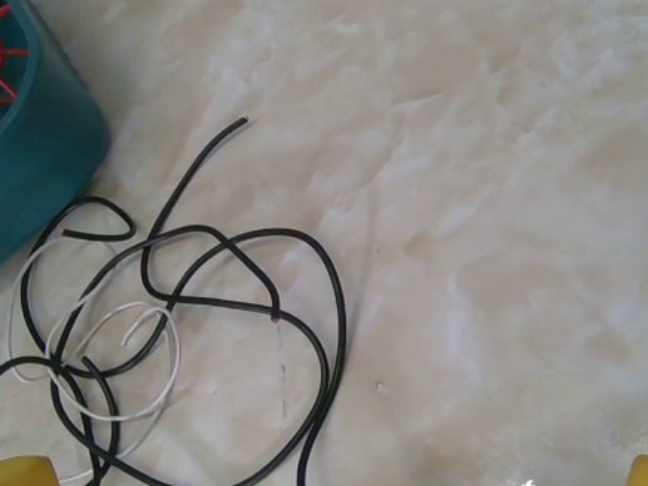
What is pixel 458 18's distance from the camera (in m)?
0.267

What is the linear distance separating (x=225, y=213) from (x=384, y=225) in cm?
7.9

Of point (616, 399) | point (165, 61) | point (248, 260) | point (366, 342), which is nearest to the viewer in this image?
point (616, 399)

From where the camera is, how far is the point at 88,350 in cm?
27.7

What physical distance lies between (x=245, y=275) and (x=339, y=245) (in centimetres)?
4.5

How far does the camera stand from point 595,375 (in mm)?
192

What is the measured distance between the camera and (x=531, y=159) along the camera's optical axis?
229mm

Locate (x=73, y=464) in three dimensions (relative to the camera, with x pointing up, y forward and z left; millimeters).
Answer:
(-98, 256, 111)

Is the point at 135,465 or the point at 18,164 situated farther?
the point at 18,164

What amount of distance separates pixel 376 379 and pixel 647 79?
15.5 centimetres

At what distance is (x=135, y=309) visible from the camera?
0.900ft

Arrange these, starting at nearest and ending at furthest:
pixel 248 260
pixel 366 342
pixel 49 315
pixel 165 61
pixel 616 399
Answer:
1. pixel 616 399
2. pixel 366 342
3. pixel 248 260
4. pixel 49 315
5. pixel 165 61

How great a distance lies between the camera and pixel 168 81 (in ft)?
1.062

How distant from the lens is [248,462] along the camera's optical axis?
22.6 cm

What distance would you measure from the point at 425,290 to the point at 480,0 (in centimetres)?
13.8

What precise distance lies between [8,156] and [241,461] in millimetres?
166

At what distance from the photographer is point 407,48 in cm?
27.1

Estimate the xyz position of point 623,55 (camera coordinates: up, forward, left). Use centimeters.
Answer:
(7.4, 23.0, -11.9)

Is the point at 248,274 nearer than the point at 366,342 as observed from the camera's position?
No

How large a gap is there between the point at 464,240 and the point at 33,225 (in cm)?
21.4

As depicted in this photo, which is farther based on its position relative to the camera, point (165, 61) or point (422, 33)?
point (165, 61)

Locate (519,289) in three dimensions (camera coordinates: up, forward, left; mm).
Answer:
(-17, 212, -72)

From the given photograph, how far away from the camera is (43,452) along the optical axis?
264mm
